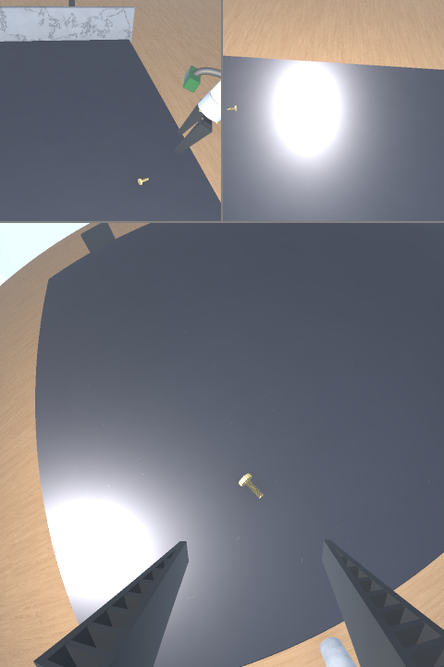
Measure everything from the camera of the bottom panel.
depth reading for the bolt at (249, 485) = 26.1 centimetres
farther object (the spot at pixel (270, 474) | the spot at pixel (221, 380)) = The spot at pixel (221, 380)
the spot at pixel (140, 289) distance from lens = 42.3 centimetres
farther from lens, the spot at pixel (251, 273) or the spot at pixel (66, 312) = The spot at pixel (66, 312)
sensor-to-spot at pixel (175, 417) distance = 31.4 centimetres
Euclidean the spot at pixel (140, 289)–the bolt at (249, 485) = 39.5 centimetres
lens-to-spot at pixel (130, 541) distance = 27.5 centimetres
